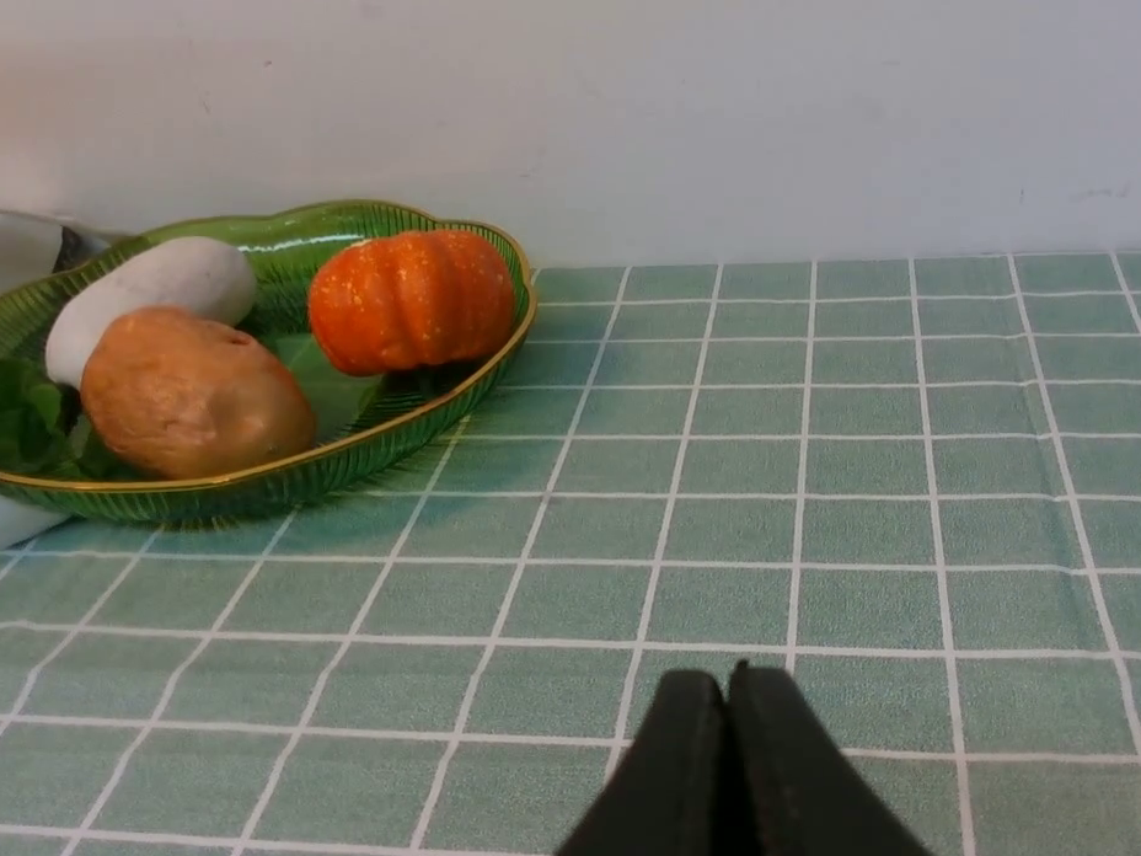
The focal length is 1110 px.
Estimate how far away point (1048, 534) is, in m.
0.389
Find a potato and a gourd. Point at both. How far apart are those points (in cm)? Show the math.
Potato: at (192, 397), depth ≈ 41.2 cm
Gourd: at (411, 293), depth ≈ 44.8 cm
Gap across the image ≈ 8.4 cm
Depth gap = 44.8 - 41.2 = 3.6 cm
Straight-line distance = sqrt(gap across the image^2 + depth gap^2) = sqrt(8.4^2 + 3.6^2) = 9.1 cm
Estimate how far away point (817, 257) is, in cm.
59.6
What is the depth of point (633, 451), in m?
0.450
